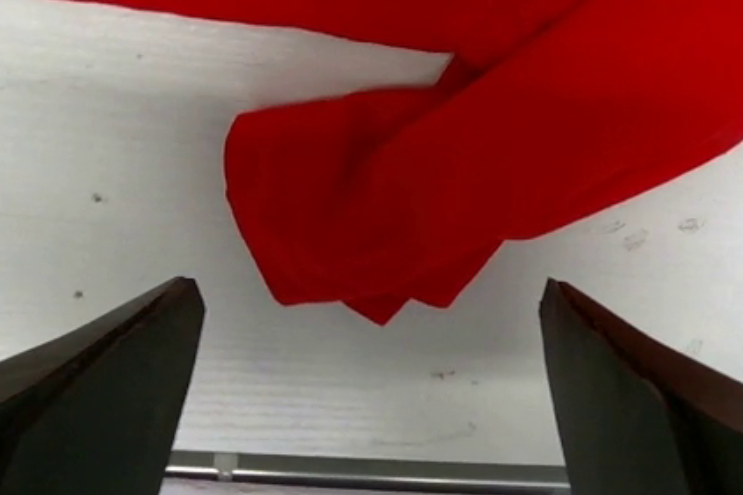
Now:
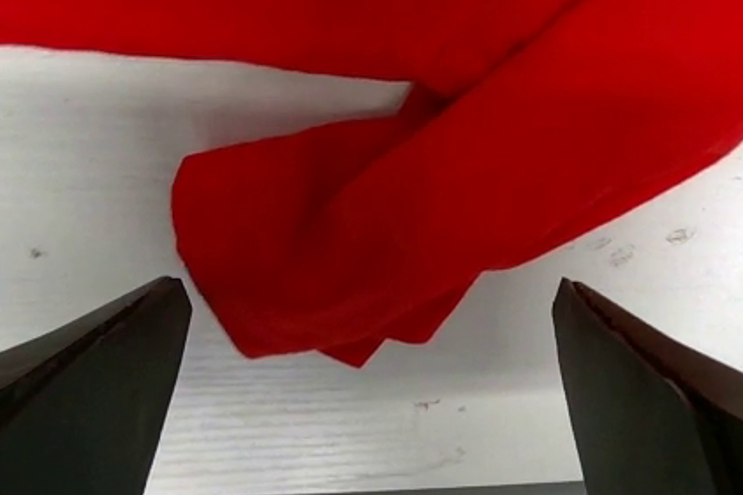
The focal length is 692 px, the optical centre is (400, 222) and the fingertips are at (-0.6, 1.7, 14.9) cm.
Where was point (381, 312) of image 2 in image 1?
[406, 270]
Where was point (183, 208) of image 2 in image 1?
[234, 160]
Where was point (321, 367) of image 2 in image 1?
[347, 324]
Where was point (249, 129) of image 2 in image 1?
[298, 92]
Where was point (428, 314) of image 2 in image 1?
[451, 278]
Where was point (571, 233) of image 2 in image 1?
[587, 210]
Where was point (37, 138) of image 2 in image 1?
[110, 90]
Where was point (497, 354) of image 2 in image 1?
[510, 331]
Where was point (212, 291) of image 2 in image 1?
[254, 238]
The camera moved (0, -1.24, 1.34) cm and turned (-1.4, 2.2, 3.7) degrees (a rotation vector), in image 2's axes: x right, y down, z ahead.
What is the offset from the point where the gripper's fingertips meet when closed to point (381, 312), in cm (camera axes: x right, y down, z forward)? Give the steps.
Same point in image 1: (406, 270)
Lens distortion: small
Corrected for the turn = (406, 270) rotated by (1.4, -2.2, -3.7) degrees = (382, 253)
Parallax in y = 253 - 312 = -59 px
Pixels from centre = 253 - 222 = 31 px
Depth = (focal length · move down - pixels from centre · move ahead) / parallax = (692 · (-1.24) - 31 · 1.34) / (-59) = (-858.08 - 41.54) / (-59) = -899.62 / (-59) = 15.2 cm
Right of the camera = (x - centre x) · depth / focal length = (381 - 400) · 15.2 / 692 = -0.4 cm
Down from the camera = (y - centre y) · depth / focal length = (312 - 222) · 15.2 / 692 = 2.0 cm
Offset = (right, down, depth) - fingertips = (-0.4, 2.0, 15.2) - (-0.6, 1.7, 14.9) = (0.2, 0.3, 0.3) cm
Between the fingers? yes
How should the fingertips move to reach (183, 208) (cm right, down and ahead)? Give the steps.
Same point in image 1: (234, 160)
Lens distortion: small
Corrected for the turn = (234, 160) rotated by (1.4, -2.2, -3.7) degrees = (201, 154)
Parallax in y = 154 - 208 = -54 px
Pixels from centre = 154 - 222 = -68 px
Depth = (focal length · move down - pixels from centre · move ahead) / parallax = (692 · (-1.24) - (-68) · 1.34) / (-54) = (-858.08 - (-91.12)) / (-54) = -766.96 / (-54) = 14.2 cm
Right of the camera = (x - centre x) · depth / focal length = (183 - 400) · 14.2 / 692 = -4.5 cm
Down from the camera = (y - centre y) · depth / focal length = (208 - 222) · 14.2 / 692 = -0.3 cm
Offset = (right, down, depth) - fingertips = (-4.5, -0.3, 14.2) - (-0.6, 1.7, 14.9) = (-3.9, -2.0, -0.7) cm
Between the fingers? maybe
